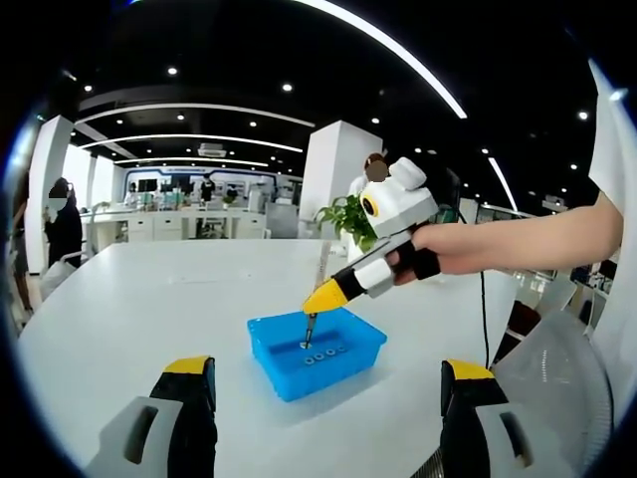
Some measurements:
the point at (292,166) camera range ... 4.566 meters
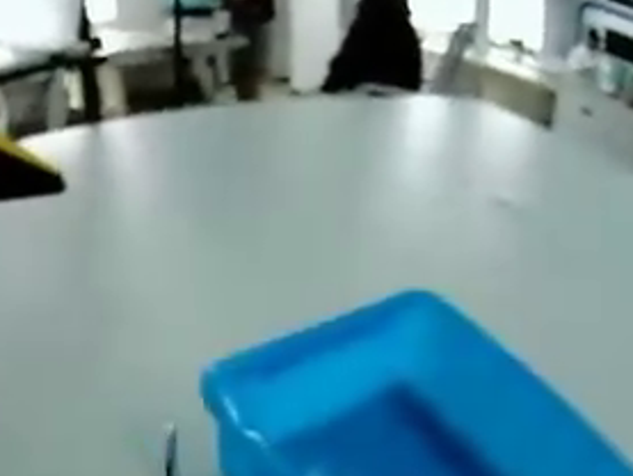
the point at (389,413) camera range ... 0.224 meters
